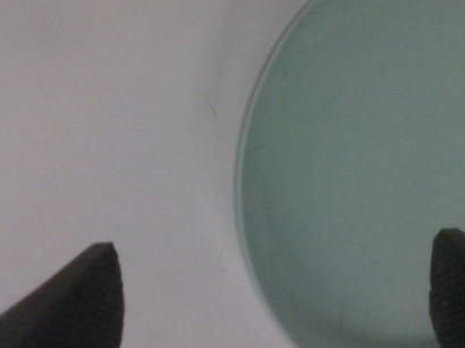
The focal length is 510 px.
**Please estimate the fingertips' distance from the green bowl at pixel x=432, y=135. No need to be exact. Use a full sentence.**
The gap between the jaw tips and the green bowl at pixel x=432, y=135 is about 13 centimetres.

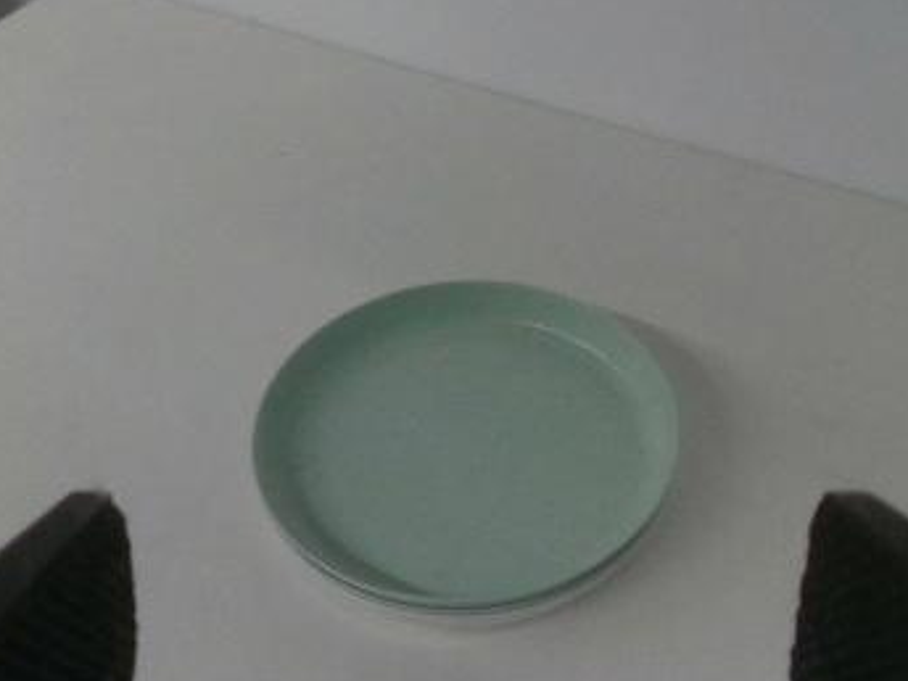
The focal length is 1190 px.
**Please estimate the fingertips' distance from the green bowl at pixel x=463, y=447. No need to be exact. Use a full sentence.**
The gap between the jaw tips and the green bowl at pixel x=463, y=447 is about 43 centimetres.

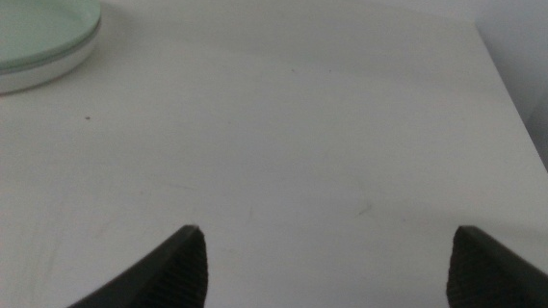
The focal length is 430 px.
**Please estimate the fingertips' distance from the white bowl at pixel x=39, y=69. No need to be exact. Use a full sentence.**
The gap between the jaw tips and the white bowl at pixel x=39, y=69 is about 32 centimetres.

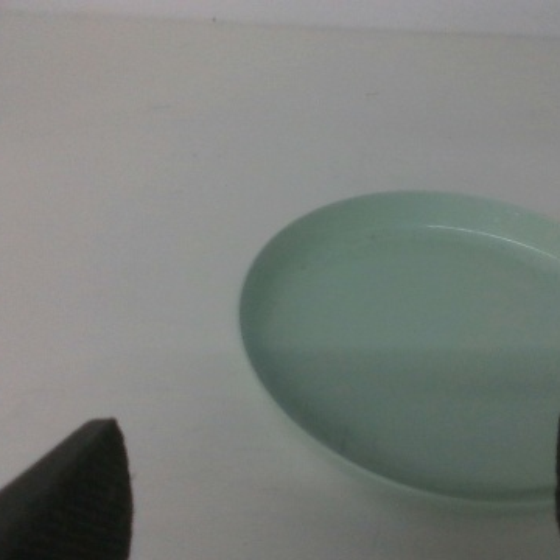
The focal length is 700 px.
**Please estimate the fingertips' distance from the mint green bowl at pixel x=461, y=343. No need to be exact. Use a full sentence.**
The gap between the jaw tips and the mint green bowl at pixel x=461, y=343 is about 19 centimetres.

